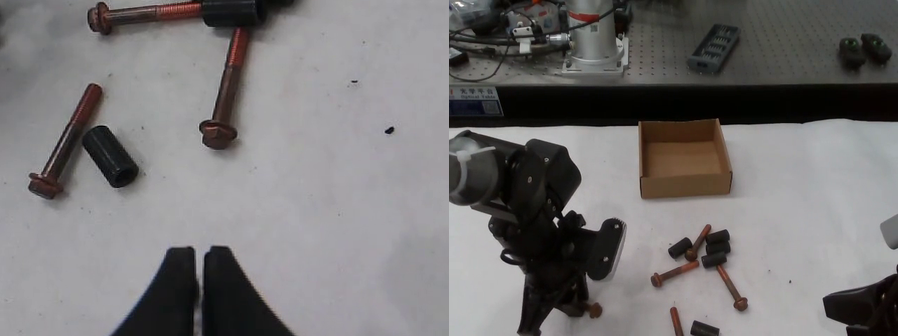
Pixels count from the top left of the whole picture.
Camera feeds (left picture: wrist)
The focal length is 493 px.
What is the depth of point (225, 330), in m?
0.092
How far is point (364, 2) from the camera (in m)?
0.266
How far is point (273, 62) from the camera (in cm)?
26.9
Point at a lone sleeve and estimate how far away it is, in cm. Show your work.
Position in the image: (112, 157)
Endpoints: (90, 128), (129, 183)
Size in pixels = √((129 − 90)² + (183 − 128)²) = 67 px
True size ≈ 3.7 cm
Depth = focal length × true size ÷ size in pixels = 493 × 3.7 ÷ 67 = 27.2 cm
